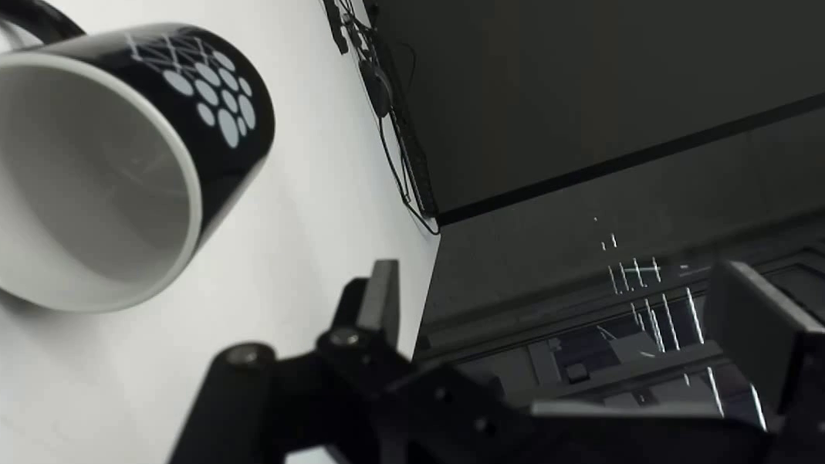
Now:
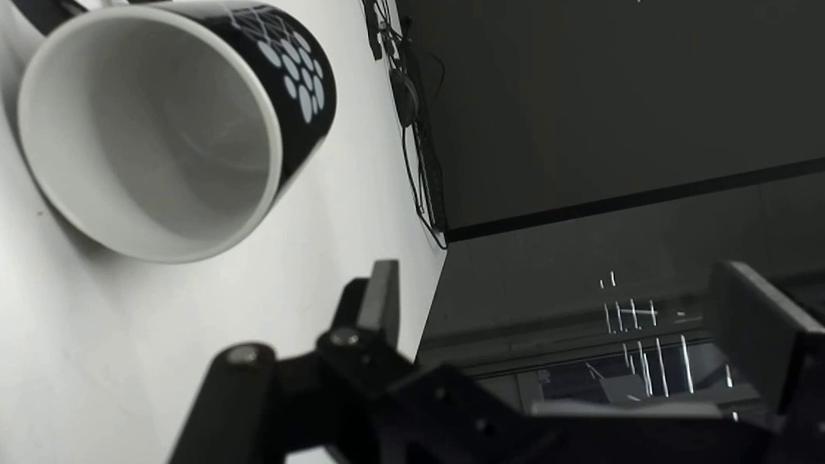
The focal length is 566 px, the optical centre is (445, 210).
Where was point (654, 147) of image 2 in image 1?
[636, 108]
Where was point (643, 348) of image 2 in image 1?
[650, 305]
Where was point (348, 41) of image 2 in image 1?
[309, 39]
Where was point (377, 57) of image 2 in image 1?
[343, 51]
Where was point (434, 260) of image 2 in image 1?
[427, 247]
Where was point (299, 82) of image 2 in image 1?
[218, 106]
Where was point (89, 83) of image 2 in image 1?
out of view
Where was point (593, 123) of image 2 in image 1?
[572, 91]
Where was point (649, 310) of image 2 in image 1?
[652, 267]
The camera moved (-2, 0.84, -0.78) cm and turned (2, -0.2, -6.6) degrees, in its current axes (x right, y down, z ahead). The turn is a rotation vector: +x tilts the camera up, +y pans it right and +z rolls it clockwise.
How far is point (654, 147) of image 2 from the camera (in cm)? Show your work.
In image 1: (636, 108)
Lens distortion: small
Corrected for the turn = (636, 108) rotated by (-2, 0.2, 6.6) degrees = (647, 151)
Shift in x = 647 - 654 = -7 px, too small to triangulate
Estimated depth ≈ 137.0 cm
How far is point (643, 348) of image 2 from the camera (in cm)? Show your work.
In image 1: (650, 305)
Lens distortion: small
Corrected for the turn = (650, 305) rotated by (-2, 0.2, 6.6) degrees = (640, 349)
Shift in x = 640 - 643 = -3 px, too small to triangulate
Estimated depth ≈ 357.8 cm
